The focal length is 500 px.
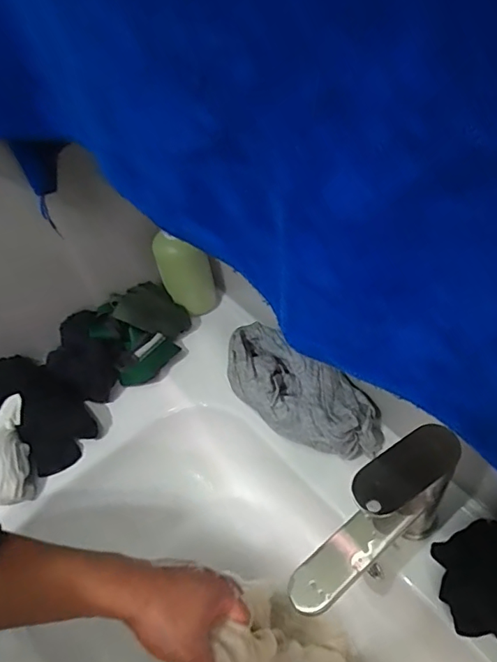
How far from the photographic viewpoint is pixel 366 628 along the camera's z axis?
1.802 ft

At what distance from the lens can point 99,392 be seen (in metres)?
0.69

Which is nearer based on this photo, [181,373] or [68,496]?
[68,496]

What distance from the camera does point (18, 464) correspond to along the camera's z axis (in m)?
0.61

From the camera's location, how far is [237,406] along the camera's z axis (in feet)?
2.19

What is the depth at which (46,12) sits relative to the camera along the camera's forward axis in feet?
1.09

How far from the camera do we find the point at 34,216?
0.61 m

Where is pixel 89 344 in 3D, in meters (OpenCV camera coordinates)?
(-0.209, 0.020, 0.700)

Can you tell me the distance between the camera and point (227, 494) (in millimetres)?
679

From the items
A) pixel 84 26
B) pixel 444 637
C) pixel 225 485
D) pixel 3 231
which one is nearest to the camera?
pixel 84 26

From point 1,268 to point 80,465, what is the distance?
26.2 cm

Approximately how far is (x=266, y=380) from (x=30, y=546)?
292 mm

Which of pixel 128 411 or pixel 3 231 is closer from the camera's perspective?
pixel 3 231

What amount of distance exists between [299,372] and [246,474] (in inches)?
6.81

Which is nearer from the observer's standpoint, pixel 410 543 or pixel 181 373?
pixel 410 543

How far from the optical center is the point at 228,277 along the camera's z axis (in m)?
0.79

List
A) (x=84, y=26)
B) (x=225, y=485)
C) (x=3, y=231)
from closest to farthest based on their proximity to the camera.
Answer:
(x=84, y=26), (x=3, y=231), (x=225, y=485)

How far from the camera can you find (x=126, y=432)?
2.186 ft

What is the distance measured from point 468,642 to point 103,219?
66.1 cm

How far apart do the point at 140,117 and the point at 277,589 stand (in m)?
0.54

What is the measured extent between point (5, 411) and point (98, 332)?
0.14 metres

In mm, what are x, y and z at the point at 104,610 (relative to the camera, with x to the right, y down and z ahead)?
(-112, 222, 411)

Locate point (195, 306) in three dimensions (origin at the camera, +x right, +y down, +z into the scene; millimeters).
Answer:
(-77, -36, 773)
